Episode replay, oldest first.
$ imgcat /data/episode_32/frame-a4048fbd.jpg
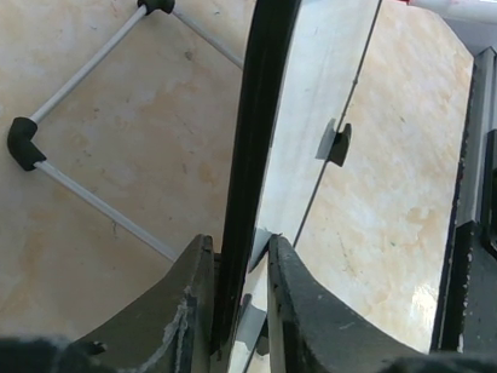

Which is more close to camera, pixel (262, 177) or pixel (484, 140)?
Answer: pixel (262, 177)
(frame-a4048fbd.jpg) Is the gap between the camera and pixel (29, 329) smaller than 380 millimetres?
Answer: yes
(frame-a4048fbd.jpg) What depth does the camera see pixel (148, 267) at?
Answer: 256 millimetres
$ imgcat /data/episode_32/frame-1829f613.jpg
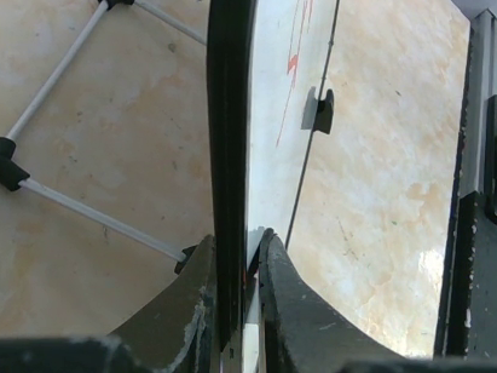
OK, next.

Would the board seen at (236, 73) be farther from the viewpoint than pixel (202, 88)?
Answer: no
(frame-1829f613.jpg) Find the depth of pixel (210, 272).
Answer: 116 millimetres
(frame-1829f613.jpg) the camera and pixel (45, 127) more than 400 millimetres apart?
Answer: no
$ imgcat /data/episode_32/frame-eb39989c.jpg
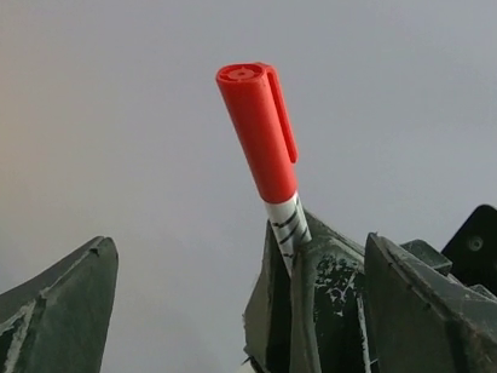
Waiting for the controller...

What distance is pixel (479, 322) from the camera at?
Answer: 91 millimetres
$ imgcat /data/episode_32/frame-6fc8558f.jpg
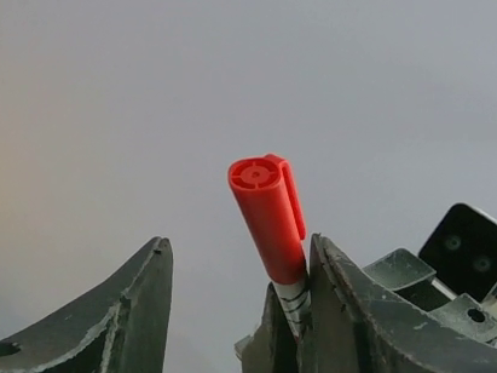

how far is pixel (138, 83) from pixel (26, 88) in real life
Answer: 176 millimetres
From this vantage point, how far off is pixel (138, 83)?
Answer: 774 millimetres
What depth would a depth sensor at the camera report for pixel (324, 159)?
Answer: 756 millimetres
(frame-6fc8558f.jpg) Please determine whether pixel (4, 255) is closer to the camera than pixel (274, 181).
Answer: no
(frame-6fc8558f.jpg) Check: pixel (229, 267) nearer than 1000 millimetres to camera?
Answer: yes
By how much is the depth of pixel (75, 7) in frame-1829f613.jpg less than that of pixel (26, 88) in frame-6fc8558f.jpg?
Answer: 487 millimetres
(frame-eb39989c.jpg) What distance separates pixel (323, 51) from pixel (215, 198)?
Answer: 253 millimetres
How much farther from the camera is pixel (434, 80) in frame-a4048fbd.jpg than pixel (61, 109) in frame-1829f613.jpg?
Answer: 330 millimetres
